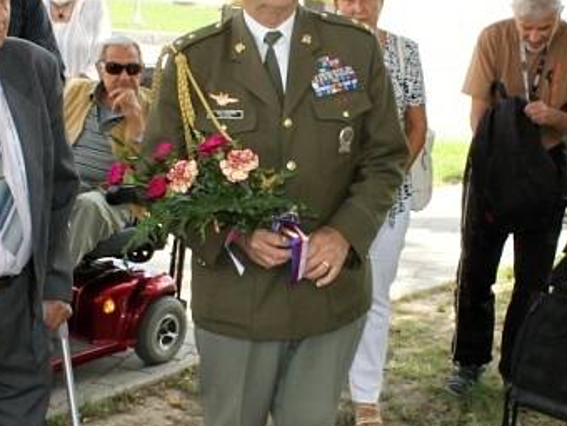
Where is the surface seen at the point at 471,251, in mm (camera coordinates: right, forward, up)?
(934, 6281, -192)

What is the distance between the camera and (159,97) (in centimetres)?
399

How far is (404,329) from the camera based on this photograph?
24.8ft

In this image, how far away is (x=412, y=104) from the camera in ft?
18.7

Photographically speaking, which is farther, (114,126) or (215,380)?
(114,126)

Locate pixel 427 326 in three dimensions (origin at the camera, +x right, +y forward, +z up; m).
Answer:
(0.88, 7.66, -0.69)

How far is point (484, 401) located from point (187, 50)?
3.06 meters

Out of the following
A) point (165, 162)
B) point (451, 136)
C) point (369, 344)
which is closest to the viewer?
point (165, 162)

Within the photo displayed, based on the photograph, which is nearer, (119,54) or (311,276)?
(311,276)

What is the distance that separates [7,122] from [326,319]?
118 cm

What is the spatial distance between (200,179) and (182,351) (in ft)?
11.2

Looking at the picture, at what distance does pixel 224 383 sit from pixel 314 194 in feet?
2.18

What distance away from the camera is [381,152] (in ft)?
13.5

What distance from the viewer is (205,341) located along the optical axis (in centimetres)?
401

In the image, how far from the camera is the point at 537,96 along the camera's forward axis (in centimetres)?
612

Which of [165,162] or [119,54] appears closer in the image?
[165,162]

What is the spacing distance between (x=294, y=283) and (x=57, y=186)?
0.88m

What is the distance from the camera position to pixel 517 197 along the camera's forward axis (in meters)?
5.98

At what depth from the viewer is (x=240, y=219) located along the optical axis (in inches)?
145

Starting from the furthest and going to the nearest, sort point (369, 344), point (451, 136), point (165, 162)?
point (451, 136) → point (369, 344) → point (165, 162)

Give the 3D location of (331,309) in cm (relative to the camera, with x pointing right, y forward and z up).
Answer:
(15, 397, -31)

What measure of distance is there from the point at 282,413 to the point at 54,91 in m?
1.30

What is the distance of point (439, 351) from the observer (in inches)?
281
